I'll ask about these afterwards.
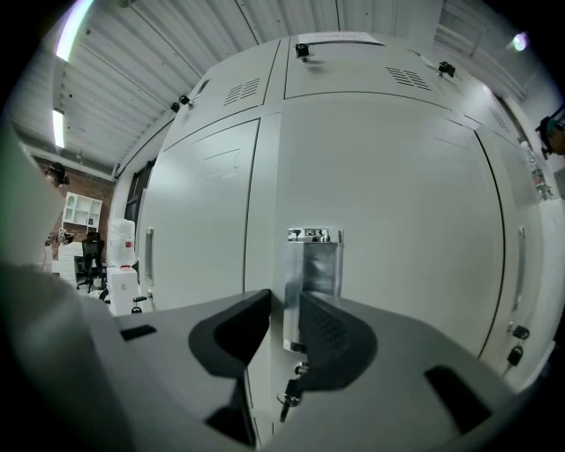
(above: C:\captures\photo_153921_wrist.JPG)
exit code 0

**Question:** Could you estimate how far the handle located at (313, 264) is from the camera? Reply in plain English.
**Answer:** It's 10.1 centimetres away.

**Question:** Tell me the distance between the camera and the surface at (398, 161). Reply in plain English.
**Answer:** Depth: 9.4 centimetres.

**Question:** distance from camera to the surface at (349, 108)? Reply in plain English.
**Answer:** Maybe 11.4 centimetres.

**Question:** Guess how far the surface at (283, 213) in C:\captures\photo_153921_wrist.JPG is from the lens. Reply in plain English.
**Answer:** The surface at (283, 213) in C:\captures\photo_153921_wrist.JPG sits about 11.8 centimetres away.

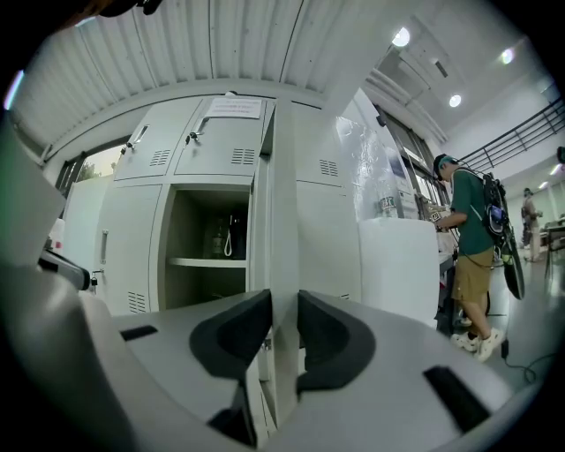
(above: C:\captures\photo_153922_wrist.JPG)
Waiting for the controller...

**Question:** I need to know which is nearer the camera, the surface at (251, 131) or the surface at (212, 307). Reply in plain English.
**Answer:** It looks like the surface at (212, 307) is nearer.

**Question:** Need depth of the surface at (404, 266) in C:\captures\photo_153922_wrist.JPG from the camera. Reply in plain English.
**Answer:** The camera is 35.1 centimetres from the surface at (404, 266) in C:\captures\photo_153922_wrist.JPG.

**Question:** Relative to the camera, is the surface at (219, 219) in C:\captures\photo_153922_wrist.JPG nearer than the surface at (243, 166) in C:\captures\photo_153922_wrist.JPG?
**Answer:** No

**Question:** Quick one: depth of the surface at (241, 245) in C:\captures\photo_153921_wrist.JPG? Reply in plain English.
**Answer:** It's roughly 12.7 centimetres from the lens.

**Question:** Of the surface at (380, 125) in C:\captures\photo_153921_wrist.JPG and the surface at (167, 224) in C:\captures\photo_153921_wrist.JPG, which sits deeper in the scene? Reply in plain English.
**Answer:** the surface at (167, 224) in C:\captures\photo_153921_wrist.JPG

